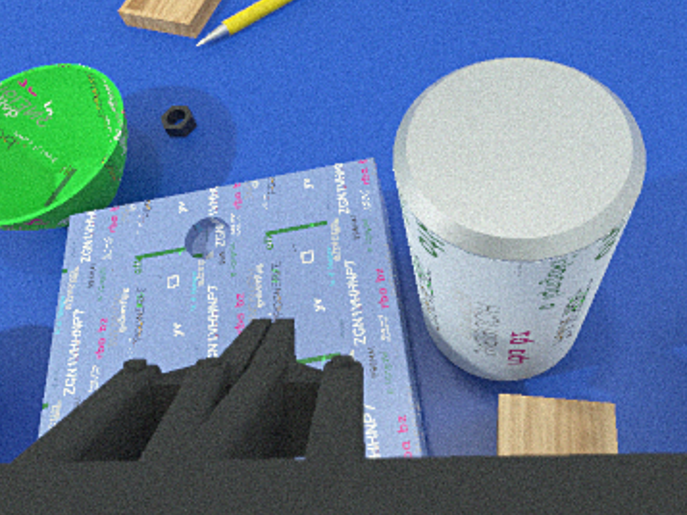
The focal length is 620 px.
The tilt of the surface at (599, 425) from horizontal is 0°.
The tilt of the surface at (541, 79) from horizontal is 0°.
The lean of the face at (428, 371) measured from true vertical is 90°.
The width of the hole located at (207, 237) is 2 cm.
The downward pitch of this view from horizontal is 63°.
